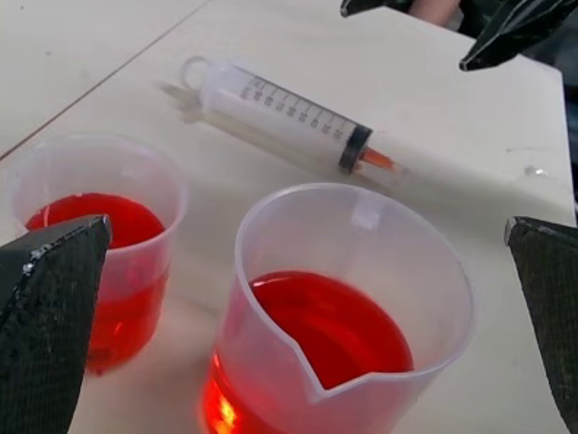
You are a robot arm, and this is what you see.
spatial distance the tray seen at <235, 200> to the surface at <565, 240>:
no tray visible
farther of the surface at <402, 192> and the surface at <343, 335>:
the surface at <402, 192>
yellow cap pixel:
yellow cap not found
